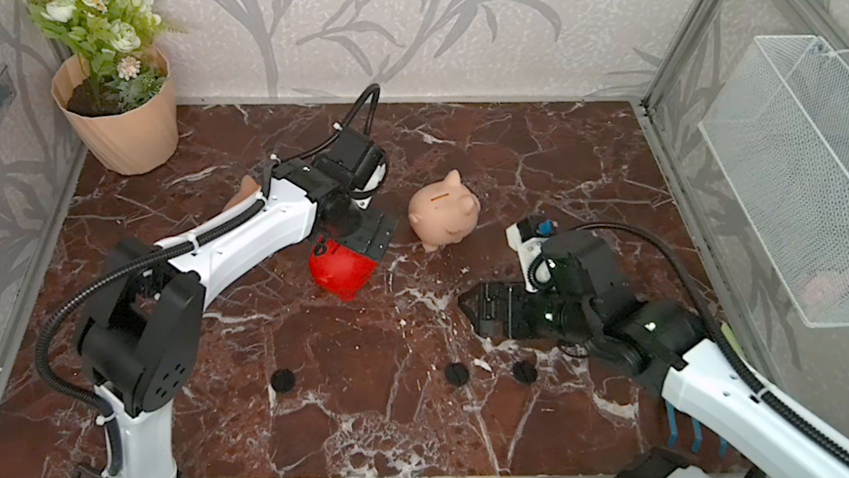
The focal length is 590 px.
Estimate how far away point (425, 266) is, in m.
0.991
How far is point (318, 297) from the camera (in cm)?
95.7
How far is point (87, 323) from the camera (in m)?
0.510
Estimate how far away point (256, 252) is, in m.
0.582
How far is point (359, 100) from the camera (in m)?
0.756
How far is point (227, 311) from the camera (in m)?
0.939
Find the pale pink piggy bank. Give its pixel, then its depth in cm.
(440, 213), 95.8 cm
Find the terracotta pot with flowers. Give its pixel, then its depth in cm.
(118, 89), 101.1 cm
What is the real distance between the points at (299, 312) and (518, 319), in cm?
37.1
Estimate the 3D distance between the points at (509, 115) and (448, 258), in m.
0.368
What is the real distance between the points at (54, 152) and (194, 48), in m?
0.337
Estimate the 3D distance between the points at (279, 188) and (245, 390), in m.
0.394
